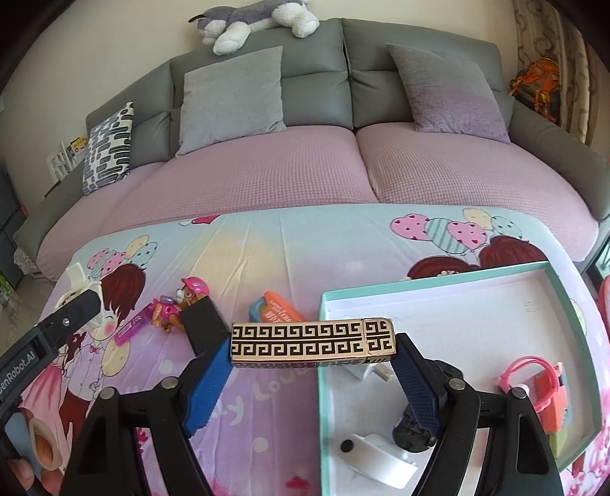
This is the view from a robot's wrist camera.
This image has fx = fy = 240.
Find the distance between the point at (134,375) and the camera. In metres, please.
About 0.197 m from the camera.
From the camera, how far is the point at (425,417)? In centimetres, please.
I'd estimate 6.2 cm.
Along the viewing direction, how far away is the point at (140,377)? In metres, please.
0.195 m or so.
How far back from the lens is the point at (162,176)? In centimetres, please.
It's roughly 63.0 cm from the lens.
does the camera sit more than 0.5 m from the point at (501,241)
No.
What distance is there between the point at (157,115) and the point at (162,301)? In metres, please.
It's about 1.091 m.
